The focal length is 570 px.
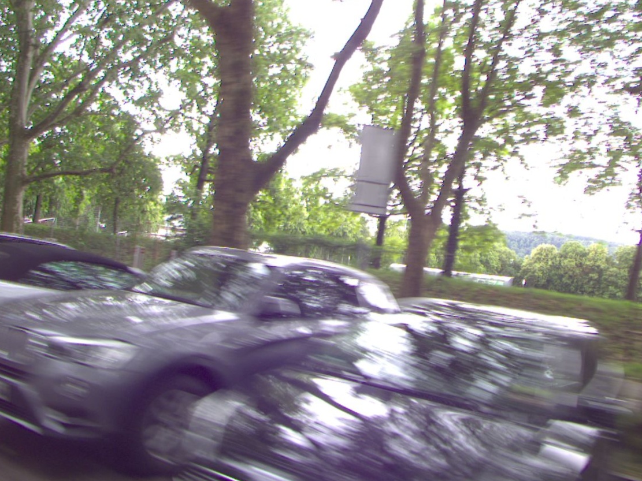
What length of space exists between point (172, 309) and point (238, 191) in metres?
5.35

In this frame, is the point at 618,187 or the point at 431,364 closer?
the point at 431,364

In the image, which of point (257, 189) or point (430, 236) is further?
point (430, 236)

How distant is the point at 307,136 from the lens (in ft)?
31.8

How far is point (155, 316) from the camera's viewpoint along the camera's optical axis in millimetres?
4002

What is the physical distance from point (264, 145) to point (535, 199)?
18.2m

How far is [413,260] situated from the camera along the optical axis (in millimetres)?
15332

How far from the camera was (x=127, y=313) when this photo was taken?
399 centimetres

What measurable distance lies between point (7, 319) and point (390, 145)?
18.9 feet

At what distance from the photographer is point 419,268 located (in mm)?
15309

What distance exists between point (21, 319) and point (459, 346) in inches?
124

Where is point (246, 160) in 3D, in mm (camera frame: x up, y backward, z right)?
(1269, -9601, -1228)

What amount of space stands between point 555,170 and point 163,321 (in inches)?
1234

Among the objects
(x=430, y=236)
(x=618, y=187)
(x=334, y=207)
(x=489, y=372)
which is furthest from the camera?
(x=334, y=207)

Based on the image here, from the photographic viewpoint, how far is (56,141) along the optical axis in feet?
101

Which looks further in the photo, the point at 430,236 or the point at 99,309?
the point at 430,236

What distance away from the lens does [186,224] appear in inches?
860

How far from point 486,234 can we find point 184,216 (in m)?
12.3

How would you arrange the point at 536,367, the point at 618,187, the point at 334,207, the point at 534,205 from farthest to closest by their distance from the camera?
1. the point at 334,207
2. the point at 534,205
3. the point at 618,187
4. the point at 536,367

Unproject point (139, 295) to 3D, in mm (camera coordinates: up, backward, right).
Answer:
(-445, -4829, -1513)

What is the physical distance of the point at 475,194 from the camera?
28.7 meters

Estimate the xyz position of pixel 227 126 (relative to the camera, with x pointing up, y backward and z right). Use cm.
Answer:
(178, -950, -151)

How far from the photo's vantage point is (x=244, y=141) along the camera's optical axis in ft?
31.4
